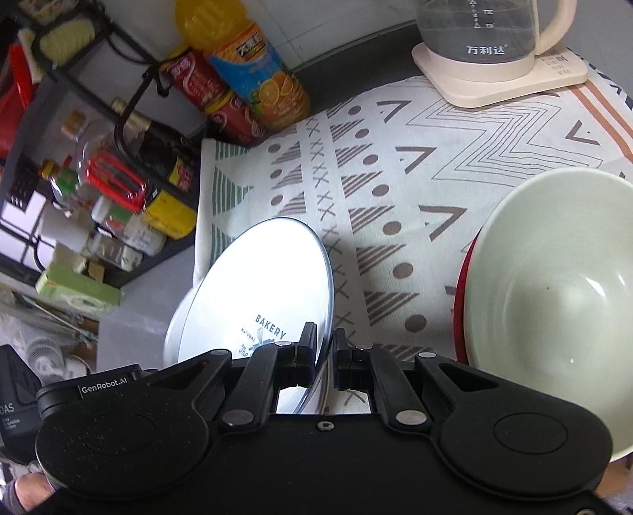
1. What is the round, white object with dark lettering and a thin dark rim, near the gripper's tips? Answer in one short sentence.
It is a plate with the word BAKERY on it.
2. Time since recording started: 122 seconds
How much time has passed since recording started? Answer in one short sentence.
122 seconds have passed since recording started.
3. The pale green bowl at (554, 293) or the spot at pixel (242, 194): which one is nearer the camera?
pale green bowl at (554, 293)
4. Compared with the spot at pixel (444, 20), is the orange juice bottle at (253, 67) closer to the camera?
no
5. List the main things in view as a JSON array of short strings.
["black gripper", "white plate", "pale green bowl", "red-edged item behind the bowl", "patterned cloth", "clear kettle or jug on a cream base", "orange drink bottle", "red cans", "black rack with bottles", "green box"]
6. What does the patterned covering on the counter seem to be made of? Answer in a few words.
Fabric, probably woven cloth
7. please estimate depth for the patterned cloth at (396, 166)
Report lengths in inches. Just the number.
11.2
